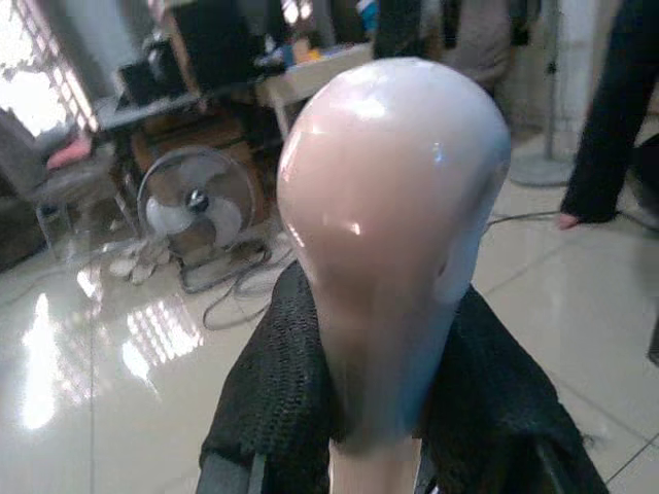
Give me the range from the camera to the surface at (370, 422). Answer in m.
0.069 meters.
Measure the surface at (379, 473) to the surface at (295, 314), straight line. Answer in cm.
About 4.2 centimeters apart.
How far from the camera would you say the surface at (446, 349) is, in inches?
Maybe 2.8 inches.
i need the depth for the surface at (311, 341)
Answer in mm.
63 millimeters, roughly.
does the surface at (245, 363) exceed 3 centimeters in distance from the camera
yes
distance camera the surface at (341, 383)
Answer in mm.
That's 65 millimeters.
